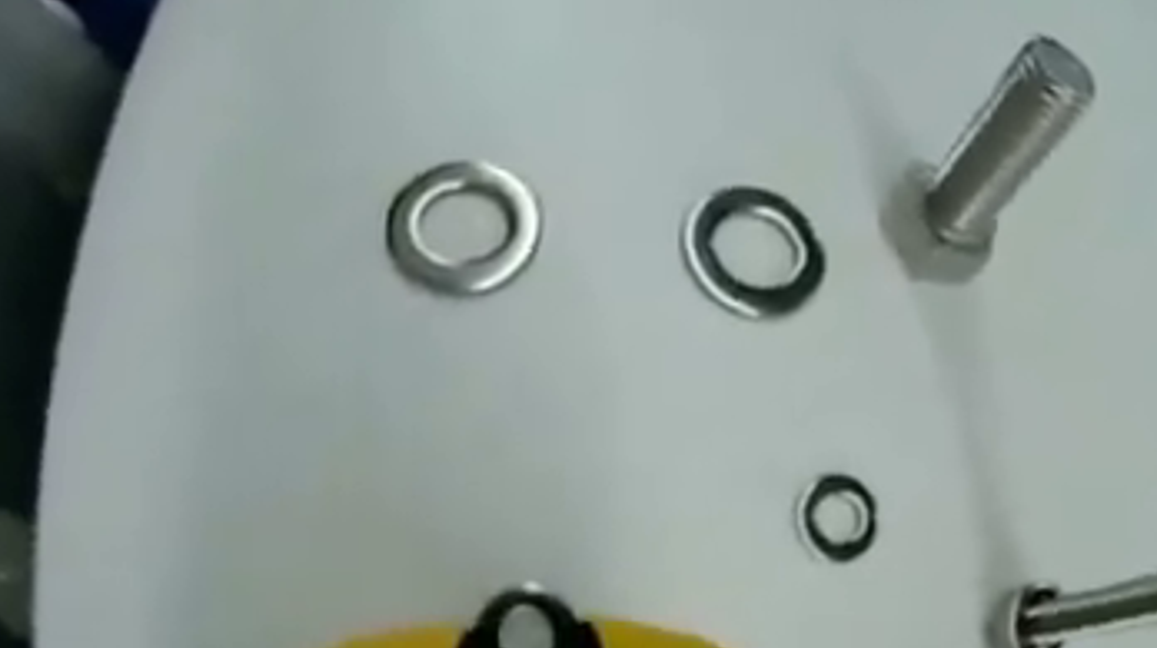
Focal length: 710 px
Operator: Does the shiny metal washer at (x=460, y=277) have a width larger than 0.02 m? True or false?
Robot: true
Operator: The shiny metal washer at (x=460, y=277) stays where it is. Does the small washer at (x=779, y=300) need to be moved left or right to reach it?
Robot: left
